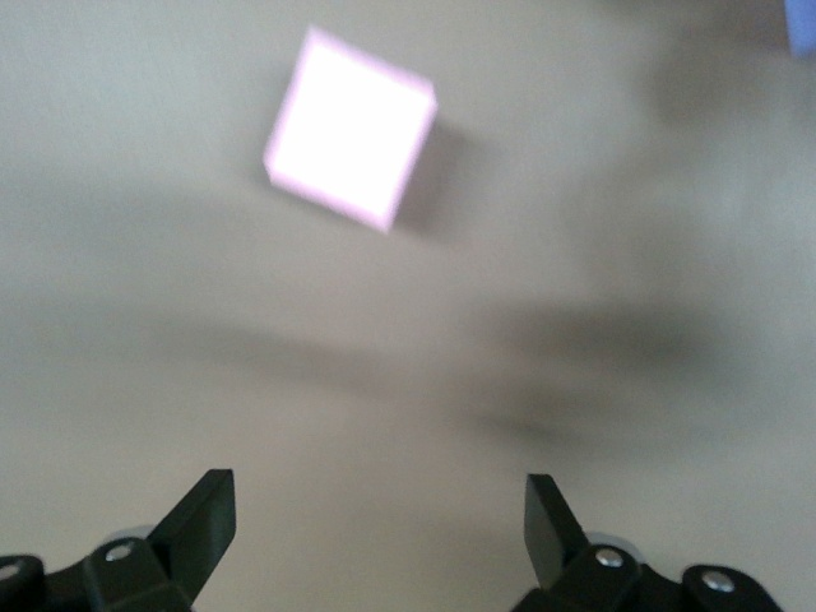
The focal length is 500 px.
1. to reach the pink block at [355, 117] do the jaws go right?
No.
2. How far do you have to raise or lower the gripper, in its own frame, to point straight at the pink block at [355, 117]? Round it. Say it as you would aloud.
Six inches up.
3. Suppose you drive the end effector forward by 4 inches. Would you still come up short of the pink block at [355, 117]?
No.
